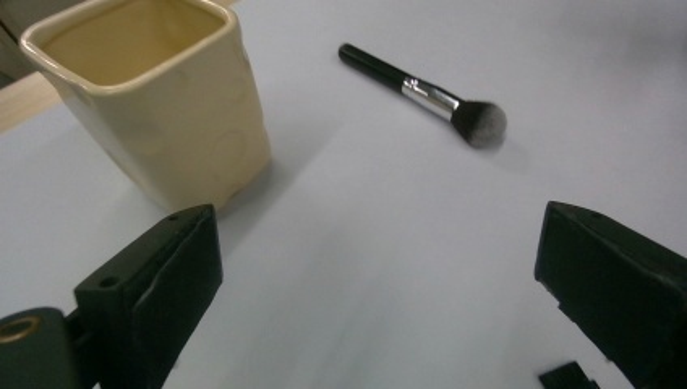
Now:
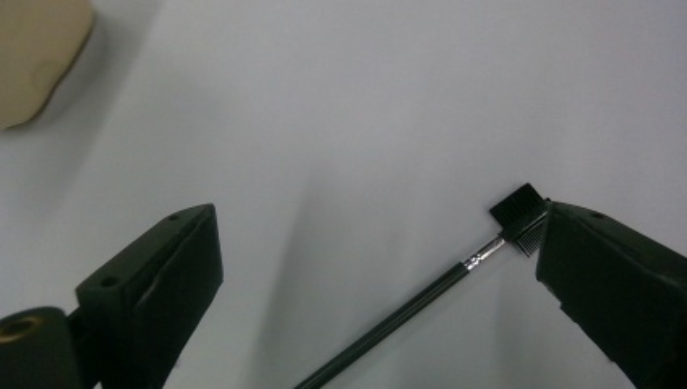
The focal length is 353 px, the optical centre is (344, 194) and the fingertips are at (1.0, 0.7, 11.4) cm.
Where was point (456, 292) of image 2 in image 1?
out of view
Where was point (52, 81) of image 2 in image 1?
[230, 195]
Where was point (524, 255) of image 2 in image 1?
out of view
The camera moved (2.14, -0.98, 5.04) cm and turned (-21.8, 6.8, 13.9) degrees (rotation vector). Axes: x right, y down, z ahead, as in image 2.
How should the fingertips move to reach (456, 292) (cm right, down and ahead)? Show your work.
Same point in image 1: out of view, so can't triangulate
Depth by eye ~ 14.8 cm
Right of the camera = (x - centre x) * depth / focal length = (456 - 344) * 14.8 / 353 = 4.7 cm
Down from the camera = (y - centre y) * depth / focal length = (292 - 194) * 14.8 / 353 = 4.1 cm
From the fingertips = (right, down, depth) - fingertips = (4.7, 4.1, 14.8) - (1.0, 0.7, 11.4) = (3.7, 3.4, 3.4) cm
Would the fingertips close on that exact spot? no
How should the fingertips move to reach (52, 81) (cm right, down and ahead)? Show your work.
Same point in image 1: (230, 195)
Lens distortion: small
Without the rotation = (230, 195) rotated by (21.8, -6.8, -13.9) degrees = (160, 89)
Disparity in x = 160 - 52 = 108 px
Pixels from centre = 160 - 344 = -184 px
Depth = (focal length * move right - pixels from centre * move ahead) / disparity = (353 * 2.14 - (-184) * 5.04) / 108 = (755.42 - (-927.36)) / 108 = 1682.78 / 108 = 15.6 cm
Right of the camera = (x - centre x) * depth / focal length = (52 - 344) * 15.6 / 353 = -12.9 cm
Down from the camera = (y - centre y) * depth / focal length = (81 - 194) * 15.6 / 353 = -5.0 cm
From the fingertips = (right, down, depth) - fingertips = (-12.9, -5.0, 15.6) - (1.0, 0.7, 11.4) = (-13.9, -5.7, 4.2) cm
Would the fingertips close on that exact spot? no
